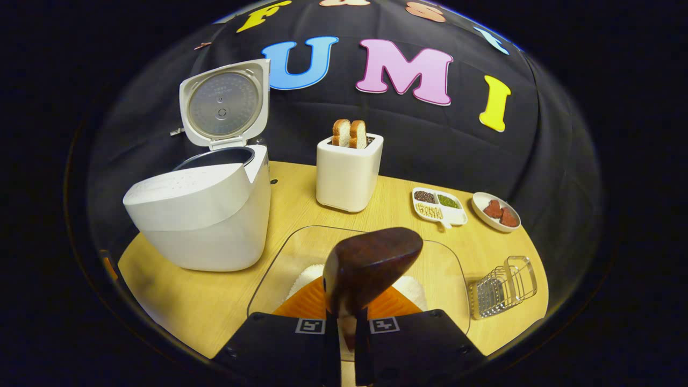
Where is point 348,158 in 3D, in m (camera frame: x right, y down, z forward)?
(0.006, -0.083, 0.312)

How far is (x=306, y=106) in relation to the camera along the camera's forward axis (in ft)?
1.78

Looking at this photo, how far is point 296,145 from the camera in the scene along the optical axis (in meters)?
0.64

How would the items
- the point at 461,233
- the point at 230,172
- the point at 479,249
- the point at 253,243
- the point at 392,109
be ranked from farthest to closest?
the point at 392,109 → the point at 461,233 → the point at 479,249 → the point at 253,243 → the point at 230,172

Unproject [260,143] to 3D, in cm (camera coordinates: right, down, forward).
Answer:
(-25.6, -18.6, 45.5)

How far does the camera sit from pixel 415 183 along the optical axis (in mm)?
545

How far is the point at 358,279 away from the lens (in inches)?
2.43

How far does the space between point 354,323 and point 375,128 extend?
635mm

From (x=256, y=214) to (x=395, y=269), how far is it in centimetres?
20.5

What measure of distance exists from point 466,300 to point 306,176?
1.838 ft

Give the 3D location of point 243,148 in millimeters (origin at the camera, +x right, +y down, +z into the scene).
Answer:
(-216, -120, 305)

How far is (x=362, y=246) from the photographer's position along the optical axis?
66 millimetres

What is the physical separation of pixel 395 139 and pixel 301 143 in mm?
364

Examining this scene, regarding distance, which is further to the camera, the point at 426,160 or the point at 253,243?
the point at 426,160

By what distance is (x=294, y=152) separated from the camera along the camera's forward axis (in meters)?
0.65

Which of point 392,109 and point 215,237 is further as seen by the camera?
point 392,109

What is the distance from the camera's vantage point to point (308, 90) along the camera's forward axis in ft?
1.65

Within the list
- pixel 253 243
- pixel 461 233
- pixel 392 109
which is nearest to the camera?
pixel 253 243

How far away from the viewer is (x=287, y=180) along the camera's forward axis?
0.51m

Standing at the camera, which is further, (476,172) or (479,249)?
(476,172)

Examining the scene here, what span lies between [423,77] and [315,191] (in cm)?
60.2

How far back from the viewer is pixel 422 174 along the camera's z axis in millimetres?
653

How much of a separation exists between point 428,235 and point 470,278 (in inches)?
5.74
